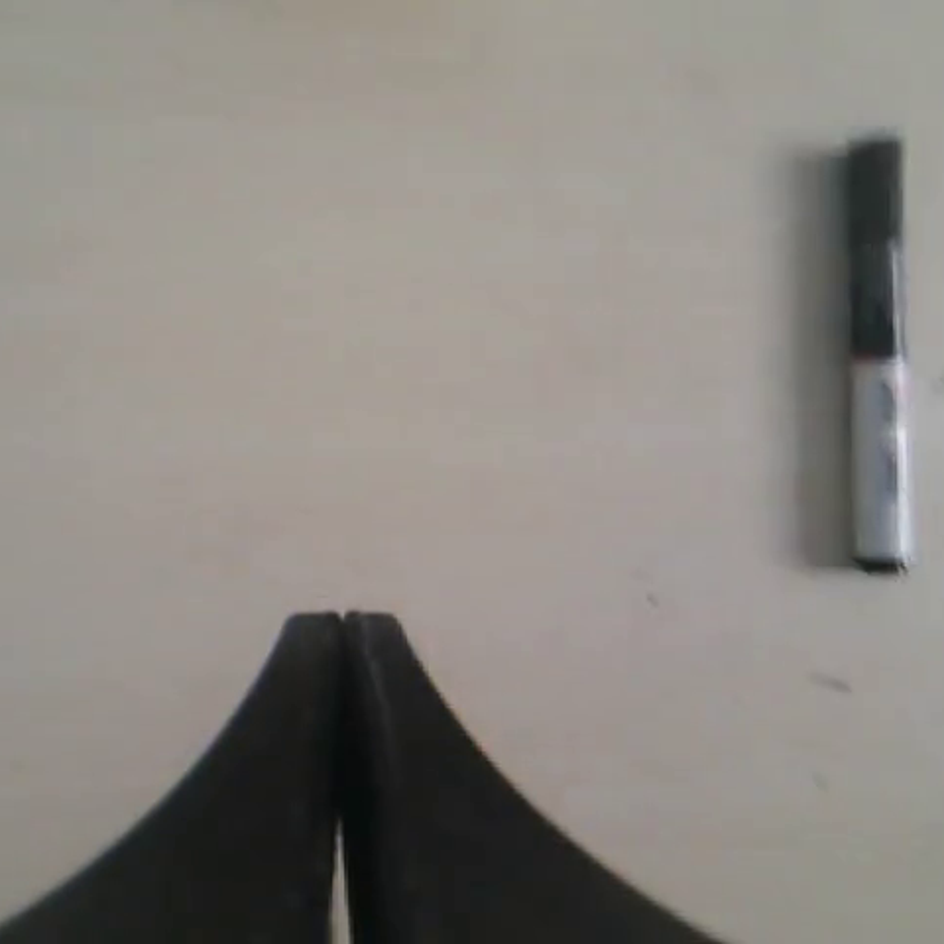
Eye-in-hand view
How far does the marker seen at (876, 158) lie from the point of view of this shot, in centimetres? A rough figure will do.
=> 33
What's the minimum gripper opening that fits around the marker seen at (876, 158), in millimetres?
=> 17
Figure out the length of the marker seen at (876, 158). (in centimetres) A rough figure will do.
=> 14
